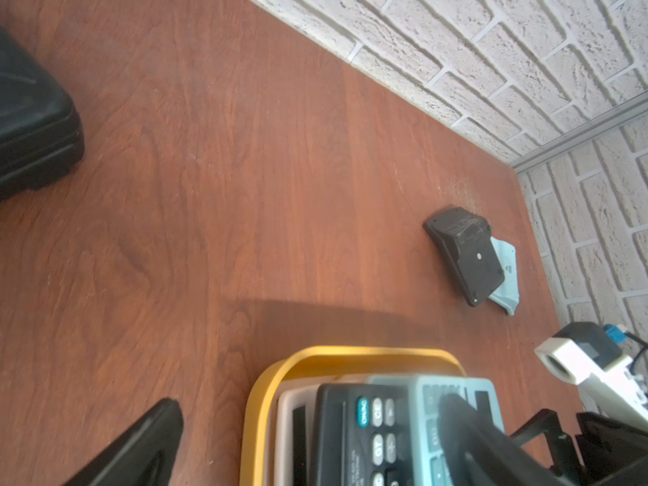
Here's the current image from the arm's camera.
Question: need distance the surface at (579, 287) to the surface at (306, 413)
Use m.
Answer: about 0.774m

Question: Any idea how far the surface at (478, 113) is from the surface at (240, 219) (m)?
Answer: about 0.622m

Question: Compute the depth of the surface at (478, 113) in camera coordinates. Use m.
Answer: about 0.642m

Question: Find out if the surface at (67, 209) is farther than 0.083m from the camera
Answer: yes

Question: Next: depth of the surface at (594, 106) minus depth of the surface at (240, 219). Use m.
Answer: about 0.364m

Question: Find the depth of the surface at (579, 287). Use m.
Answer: about 0.660m

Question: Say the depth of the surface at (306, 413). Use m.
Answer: about 0.180m

